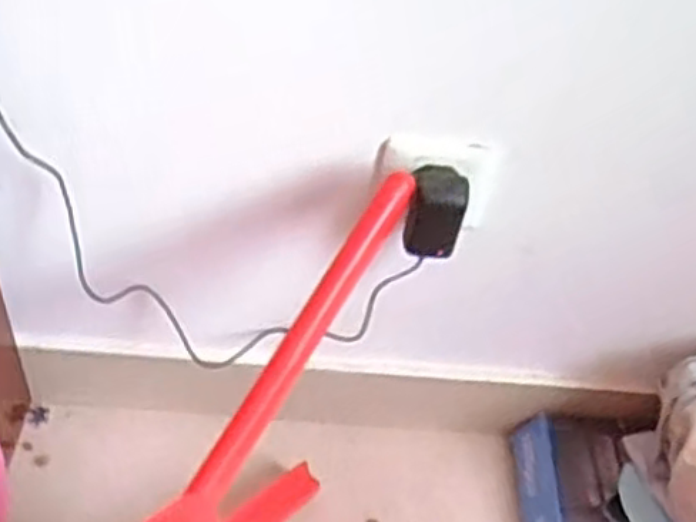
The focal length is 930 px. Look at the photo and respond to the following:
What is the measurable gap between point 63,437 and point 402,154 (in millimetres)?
458

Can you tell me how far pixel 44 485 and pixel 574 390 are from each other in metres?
0.51

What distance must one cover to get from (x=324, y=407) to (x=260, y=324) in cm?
14.6

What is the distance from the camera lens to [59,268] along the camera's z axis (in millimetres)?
802

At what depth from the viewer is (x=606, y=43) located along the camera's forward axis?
1.26 metres

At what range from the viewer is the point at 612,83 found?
129.6 centimetres

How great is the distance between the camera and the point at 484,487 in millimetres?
910

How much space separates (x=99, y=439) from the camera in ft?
2.99

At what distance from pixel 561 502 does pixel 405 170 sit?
0.36 m

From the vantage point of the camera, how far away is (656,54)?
128.8 cm

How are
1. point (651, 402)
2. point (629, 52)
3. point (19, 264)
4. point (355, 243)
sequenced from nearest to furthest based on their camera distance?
1. point (355, 243)
2. point (19, 264)
3. point (651, 402)
4. point (629, 52)

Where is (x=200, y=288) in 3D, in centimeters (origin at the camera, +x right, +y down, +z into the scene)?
(-12.8, 2.4, 80.4)

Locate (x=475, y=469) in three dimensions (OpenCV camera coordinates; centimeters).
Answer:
(12.6, 20.6, 91.9)

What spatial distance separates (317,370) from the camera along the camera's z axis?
911 mm

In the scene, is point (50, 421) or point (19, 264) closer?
point (19, 264)

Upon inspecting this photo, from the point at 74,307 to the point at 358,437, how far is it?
0.992 ft

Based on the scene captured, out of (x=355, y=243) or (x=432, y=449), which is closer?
(x=355, y=243)

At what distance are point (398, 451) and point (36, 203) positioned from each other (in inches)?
16.48

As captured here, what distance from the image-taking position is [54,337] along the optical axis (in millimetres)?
856

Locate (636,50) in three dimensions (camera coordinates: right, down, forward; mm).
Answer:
(398, -290, 1290)

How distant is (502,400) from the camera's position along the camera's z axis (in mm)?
919

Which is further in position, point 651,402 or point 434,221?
point 651,402

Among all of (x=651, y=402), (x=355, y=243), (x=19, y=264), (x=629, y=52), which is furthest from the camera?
(x=629, y=52)
